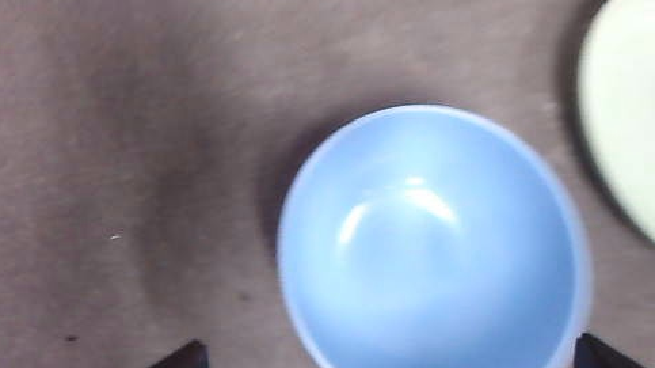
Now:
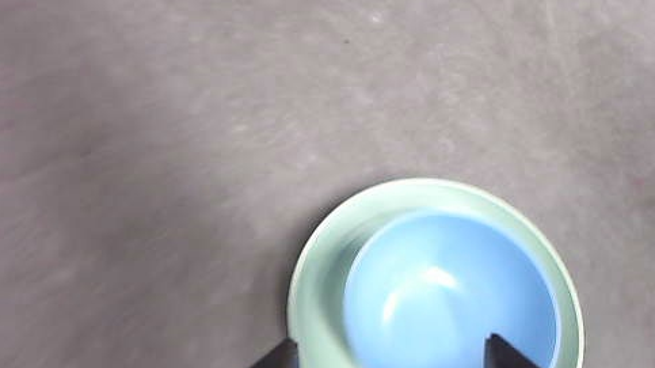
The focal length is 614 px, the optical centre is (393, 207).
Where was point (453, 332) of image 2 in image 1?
out of view
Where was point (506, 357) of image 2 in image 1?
on the gripper
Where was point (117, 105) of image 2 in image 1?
out of view
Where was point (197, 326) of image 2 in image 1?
[478, 51]
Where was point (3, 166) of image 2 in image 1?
out of view
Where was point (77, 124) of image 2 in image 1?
out of view
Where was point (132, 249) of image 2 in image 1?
out of view
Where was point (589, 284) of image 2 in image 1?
out of view
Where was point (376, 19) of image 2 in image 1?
out of view
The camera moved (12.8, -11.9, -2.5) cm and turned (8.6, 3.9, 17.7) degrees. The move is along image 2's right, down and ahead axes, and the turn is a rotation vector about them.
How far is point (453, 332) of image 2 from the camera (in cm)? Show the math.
Match in image 1: out of view, so can't triangulate
Depth by eye ≈ 42.4 cm
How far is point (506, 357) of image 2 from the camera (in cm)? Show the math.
Match in image 1: it moves with the camera, so can't triangulate
Depth by eye ≈ 11.0 cm
